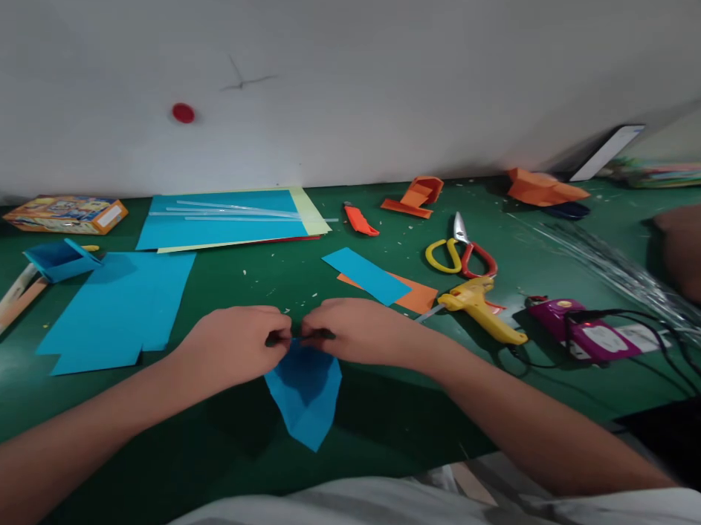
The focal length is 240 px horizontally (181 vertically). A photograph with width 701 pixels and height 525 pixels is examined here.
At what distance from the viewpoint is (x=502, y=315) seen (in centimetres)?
40.1

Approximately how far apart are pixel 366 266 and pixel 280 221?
0.664 ft

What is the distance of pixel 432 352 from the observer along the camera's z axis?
21.9cm

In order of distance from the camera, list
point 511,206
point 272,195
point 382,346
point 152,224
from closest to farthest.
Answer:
point 382,346
point 152,224
point 272,195
point 511,206

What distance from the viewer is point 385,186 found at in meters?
0.65

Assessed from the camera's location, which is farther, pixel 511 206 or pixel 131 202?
pixel 511 206

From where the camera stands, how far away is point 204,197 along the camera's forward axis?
1.487 ft

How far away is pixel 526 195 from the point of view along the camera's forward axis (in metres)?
0.67

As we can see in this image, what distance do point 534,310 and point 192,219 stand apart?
58.4 centimetres

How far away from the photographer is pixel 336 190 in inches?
22.91

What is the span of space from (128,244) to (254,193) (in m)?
0.29

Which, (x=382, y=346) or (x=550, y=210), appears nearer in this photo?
(x=382, y=346)

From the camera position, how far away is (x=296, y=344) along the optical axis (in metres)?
0.26

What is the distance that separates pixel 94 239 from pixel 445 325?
1.985ft

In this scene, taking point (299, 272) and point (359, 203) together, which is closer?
point (299, 272)

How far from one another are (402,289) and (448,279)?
0.08m

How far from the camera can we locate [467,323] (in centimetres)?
37.6

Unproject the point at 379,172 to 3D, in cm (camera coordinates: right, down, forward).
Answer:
(6.4, -29.4, 62.7)

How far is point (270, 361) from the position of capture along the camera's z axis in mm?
195

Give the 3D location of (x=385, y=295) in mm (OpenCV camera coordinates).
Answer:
(49, 67, 380)

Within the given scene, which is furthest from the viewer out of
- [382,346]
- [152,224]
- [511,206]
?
[511,206]

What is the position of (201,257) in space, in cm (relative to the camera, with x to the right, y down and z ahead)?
(-24.5, -1.2, 34.9)

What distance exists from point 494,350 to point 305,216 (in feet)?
1.33
